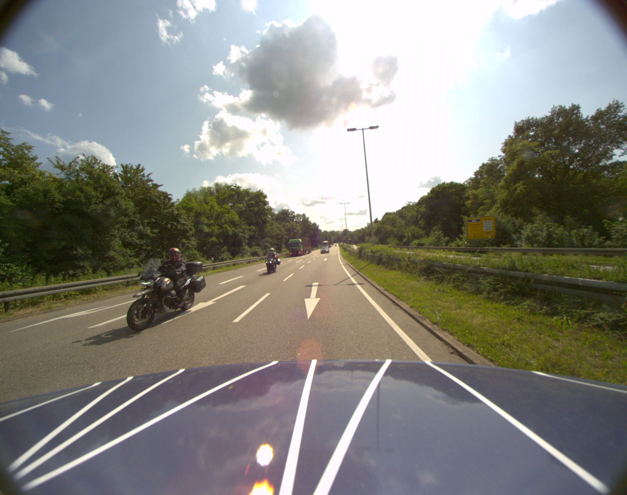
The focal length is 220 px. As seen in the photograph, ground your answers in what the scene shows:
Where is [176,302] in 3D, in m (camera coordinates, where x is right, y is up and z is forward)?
(-3.36, -1.26, 5.35)

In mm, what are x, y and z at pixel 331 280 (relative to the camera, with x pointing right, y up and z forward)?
(824, -1502, 10851)

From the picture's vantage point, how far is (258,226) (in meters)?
41.0

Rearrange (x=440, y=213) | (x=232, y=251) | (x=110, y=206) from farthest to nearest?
(x=440, y=213), (x=232, y=251), (x=110, y=206)

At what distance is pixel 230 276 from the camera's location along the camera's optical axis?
15339 millimetres

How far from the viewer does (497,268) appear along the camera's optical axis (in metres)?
5.12

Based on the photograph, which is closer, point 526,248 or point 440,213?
point 526,248

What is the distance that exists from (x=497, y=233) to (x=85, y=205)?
31.2 m

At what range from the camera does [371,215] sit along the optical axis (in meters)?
16.9

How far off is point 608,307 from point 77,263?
18.3 meters

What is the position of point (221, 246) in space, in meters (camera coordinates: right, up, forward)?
(-12.96, 0.53, 30.68)

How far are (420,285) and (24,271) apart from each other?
1569cm

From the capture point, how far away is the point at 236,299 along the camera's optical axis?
25.1ft

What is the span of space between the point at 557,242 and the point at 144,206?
31914 millimetres

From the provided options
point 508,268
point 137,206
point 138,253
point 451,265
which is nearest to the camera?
point 508,268

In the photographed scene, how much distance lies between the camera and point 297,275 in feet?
44.4

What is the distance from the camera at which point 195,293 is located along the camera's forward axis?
579 cm

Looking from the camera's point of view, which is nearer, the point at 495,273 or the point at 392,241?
the point at 495,273

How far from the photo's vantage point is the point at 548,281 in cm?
385

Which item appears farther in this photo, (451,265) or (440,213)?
(440,213)

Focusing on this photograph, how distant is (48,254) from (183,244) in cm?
1010

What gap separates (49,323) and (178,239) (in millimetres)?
14854

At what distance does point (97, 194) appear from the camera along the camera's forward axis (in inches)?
465
